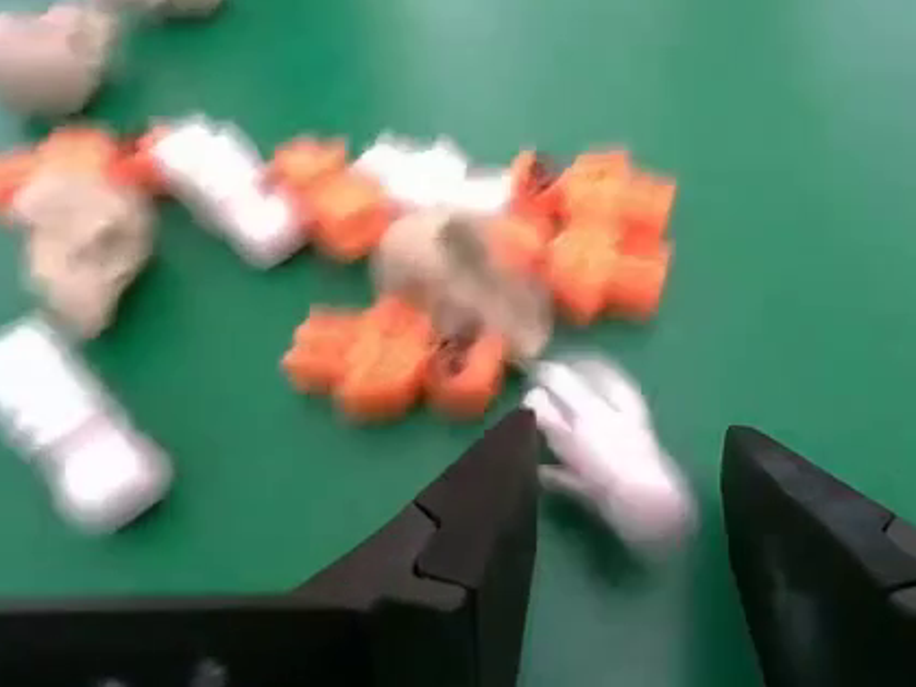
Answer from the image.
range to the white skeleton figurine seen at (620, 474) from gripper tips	0.6 cm
